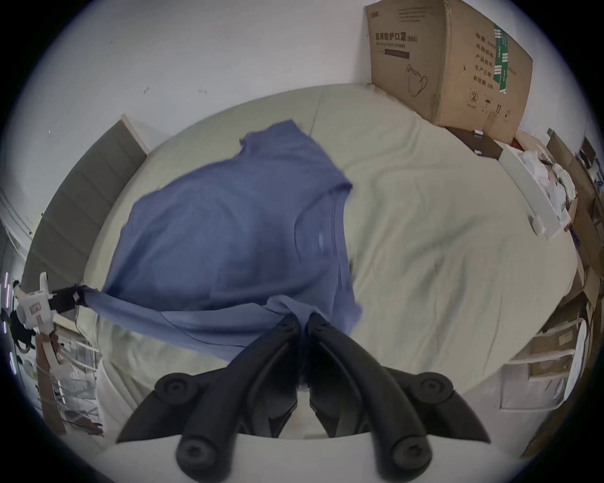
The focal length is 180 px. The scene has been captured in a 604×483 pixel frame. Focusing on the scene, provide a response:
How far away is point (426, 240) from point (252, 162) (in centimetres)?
36.3

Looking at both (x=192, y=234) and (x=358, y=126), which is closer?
(x=192, y=234)

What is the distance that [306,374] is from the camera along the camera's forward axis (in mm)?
85

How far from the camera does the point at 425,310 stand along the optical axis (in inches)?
6.75

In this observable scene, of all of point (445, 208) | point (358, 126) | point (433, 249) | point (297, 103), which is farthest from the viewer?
point (297, 103)

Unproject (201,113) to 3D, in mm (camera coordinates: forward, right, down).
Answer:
(760, -586, -755)

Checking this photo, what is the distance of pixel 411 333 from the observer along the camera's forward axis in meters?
0.163

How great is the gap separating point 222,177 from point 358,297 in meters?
0.356

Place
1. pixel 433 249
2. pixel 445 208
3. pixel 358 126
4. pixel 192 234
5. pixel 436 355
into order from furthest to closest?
pixel 358 126 → pixel 192 234 → pixel 445 208 → pixel 433 249 → pixel 436 355

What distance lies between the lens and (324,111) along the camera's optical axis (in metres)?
0.473

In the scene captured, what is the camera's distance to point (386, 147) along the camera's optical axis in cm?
32.7

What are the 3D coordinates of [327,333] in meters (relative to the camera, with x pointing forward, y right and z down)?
(0.080, 0.013, 0.045)

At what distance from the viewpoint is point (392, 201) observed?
0.834ft

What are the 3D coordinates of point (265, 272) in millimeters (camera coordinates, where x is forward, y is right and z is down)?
(228, -48, 40)

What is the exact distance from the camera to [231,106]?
76.8cm

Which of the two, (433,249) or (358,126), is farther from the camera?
(358,126)

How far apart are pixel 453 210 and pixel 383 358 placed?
25.4cm

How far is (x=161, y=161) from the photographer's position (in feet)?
1.954

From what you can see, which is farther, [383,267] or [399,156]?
[399,156]

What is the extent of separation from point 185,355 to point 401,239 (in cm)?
35.7

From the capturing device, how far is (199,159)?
46.3cm

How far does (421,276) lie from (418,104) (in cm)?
61.8

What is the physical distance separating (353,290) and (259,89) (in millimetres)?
1053
